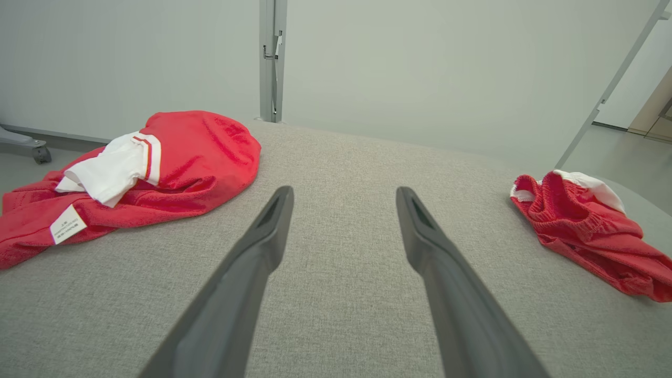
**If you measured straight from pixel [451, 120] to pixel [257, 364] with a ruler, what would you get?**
I'd say 76.5 cm.

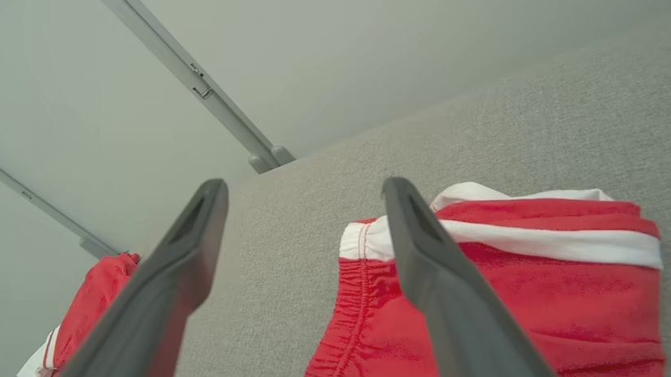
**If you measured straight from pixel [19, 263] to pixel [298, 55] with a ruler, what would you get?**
I'd say 113.0 cm.

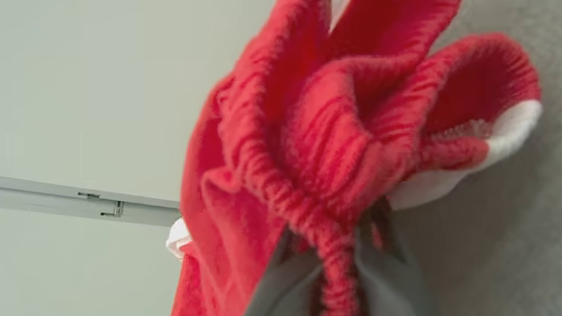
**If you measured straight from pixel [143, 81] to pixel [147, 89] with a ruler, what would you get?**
I'd say 1.4 cm.

